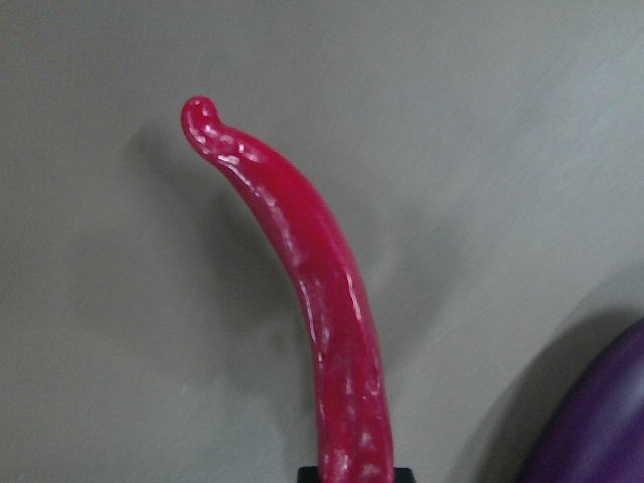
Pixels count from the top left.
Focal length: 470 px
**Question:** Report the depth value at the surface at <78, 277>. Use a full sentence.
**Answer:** The surface at <78, 277> sits 16.4 cm from the camera.

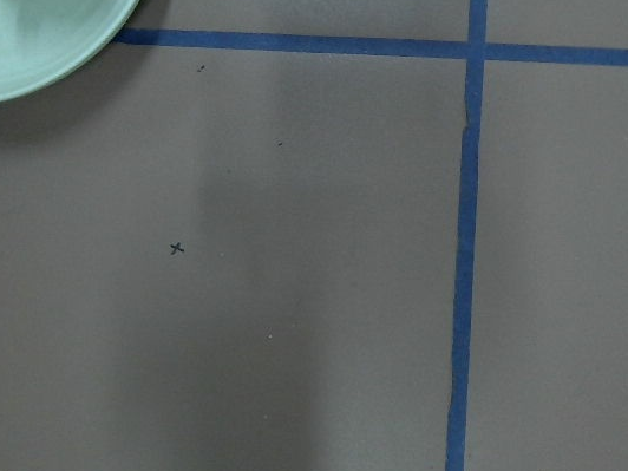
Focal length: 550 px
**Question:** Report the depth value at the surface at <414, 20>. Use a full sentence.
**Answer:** The surface at <414, 20> sits 31.8 cm from the camera.

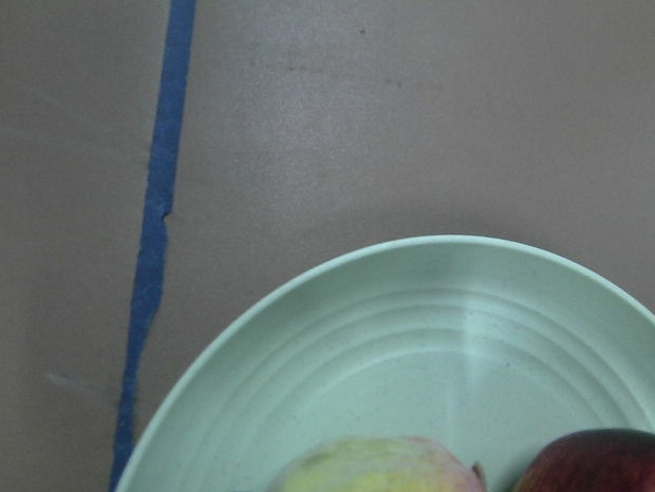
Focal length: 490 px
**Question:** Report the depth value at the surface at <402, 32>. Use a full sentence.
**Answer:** The surface at <402, 32> sits 22.0 cm from the camera.

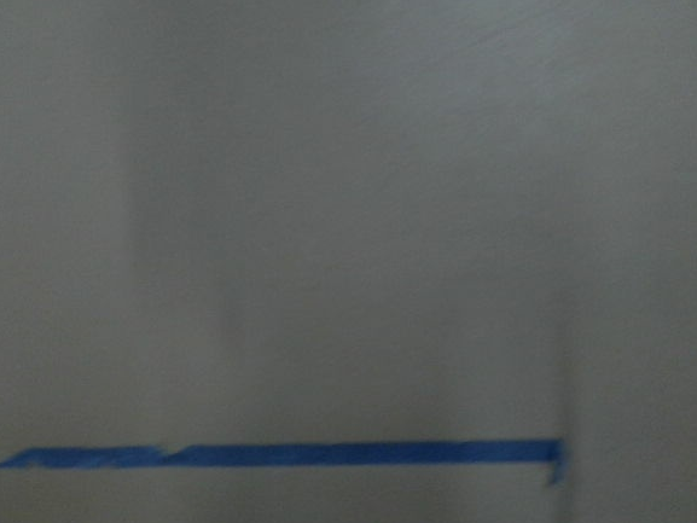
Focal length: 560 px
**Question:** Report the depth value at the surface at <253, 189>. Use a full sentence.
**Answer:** The surface at <253, 189> sits 26.7 cm from the camera.

